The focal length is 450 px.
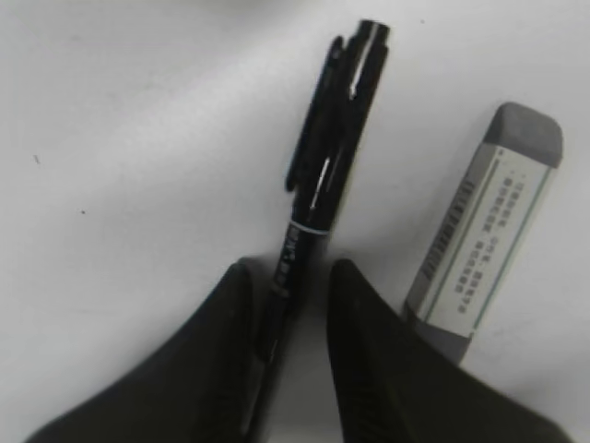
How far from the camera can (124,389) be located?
6.7 cm

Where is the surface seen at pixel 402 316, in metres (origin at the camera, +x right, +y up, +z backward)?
(0.028, -0.029, -0.119)

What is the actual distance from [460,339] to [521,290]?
0.074ft

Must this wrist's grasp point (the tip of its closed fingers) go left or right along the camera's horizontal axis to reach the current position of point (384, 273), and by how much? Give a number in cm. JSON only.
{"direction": "right", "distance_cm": 2.4}

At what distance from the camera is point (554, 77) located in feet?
0.346

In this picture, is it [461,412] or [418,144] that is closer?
[461,412]

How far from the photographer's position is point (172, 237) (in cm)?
12.0

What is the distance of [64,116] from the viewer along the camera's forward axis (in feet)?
0.376

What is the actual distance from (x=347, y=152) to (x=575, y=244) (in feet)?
0.203

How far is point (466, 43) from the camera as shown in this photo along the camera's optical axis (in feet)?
0.345

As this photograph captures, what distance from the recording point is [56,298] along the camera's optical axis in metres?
0.126

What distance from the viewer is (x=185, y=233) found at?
0.119 metres

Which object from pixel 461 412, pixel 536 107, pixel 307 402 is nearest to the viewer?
pixel 461 412

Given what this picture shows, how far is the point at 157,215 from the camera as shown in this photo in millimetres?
119

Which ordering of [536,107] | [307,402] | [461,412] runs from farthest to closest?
1. [307,402]
2. [536,107]
3. [461,412]

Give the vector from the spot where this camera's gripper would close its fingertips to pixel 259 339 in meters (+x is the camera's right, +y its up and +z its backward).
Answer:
(-0.009, -0.011, -0.001)

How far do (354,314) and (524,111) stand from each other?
62mm

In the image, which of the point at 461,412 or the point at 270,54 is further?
the point at 270,54

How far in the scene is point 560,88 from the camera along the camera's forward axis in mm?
106

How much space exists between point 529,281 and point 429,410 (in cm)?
6.9

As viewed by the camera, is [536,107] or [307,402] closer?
[536,107]

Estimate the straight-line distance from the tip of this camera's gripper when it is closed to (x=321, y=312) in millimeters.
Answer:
9

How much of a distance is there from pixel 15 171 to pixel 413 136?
4.01 inches

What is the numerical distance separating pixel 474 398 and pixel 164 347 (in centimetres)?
5.1

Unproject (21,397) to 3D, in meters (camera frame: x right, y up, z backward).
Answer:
(-0.080, -0.056, -0.133)

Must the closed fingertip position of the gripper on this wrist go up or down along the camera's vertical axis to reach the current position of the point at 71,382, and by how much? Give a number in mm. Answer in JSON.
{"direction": "down", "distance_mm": 26}

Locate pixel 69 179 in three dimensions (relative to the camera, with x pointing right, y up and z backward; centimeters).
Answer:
(-5.9, 0.7, -11.8)
